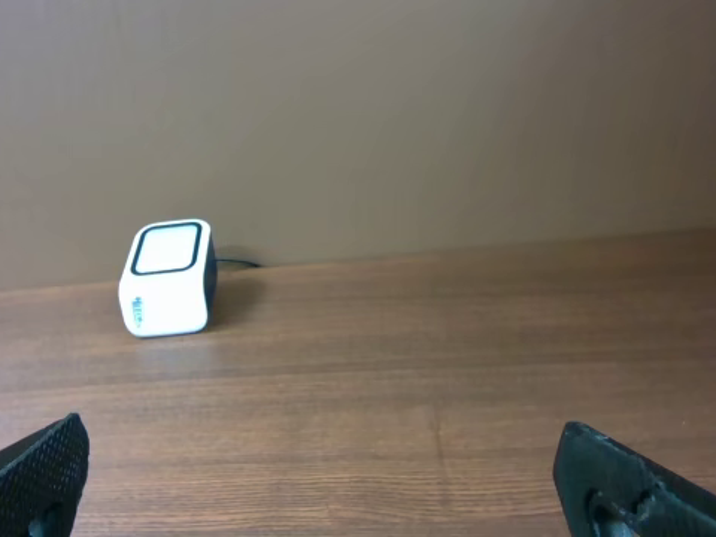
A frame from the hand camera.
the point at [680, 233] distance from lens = 64.5 cm
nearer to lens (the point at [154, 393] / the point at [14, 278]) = the point at [154, 393]
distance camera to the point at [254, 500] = 31.0 cm
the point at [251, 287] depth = 59.1 cm
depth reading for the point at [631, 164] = 60.7 cm
